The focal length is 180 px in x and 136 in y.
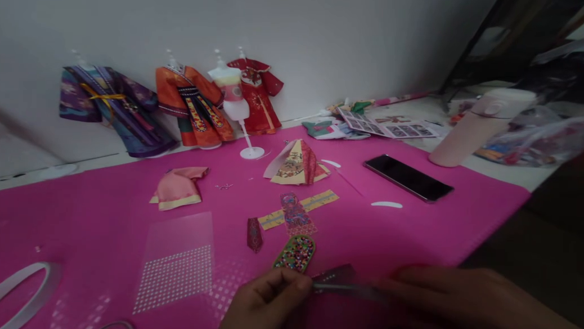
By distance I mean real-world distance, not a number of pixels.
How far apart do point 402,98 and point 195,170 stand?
0.930m

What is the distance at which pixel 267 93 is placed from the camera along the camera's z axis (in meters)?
0.503

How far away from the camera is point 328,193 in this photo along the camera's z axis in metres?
0.338

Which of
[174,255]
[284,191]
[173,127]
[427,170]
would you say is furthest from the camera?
[173,127]

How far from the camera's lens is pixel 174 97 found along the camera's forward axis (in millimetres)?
367

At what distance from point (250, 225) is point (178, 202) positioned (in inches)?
5.75

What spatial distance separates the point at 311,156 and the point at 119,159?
1.610 feet

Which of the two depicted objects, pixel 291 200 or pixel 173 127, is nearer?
pixel 291 200

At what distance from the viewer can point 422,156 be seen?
1.464 ft

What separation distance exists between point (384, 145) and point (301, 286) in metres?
0.475

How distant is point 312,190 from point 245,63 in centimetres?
41.9

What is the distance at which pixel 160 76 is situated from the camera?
34.5 centimetres

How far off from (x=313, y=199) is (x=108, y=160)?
544mm

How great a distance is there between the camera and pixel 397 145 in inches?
19.40

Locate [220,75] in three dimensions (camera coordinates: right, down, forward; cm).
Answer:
(-11.7, -19.2, 29.7)

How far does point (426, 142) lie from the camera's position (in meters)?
0.504

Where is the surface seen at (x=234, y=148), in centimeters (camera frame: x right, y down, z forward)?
(-16.0, -5.9, 49.7)

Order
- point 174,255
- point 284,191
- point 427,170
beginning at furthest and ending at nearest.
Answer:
point 427,170
point 284,191
point 174,255

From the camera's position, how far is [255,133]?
54.3cm

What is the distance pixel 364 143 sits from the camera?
50.0cm

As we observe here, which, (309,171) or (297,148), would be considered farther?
(297,148)

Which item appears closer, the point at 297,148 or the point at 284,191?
the point at 284,191

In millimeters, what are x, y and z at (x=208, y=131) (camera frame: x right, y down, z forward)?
(-208, -108, 446)
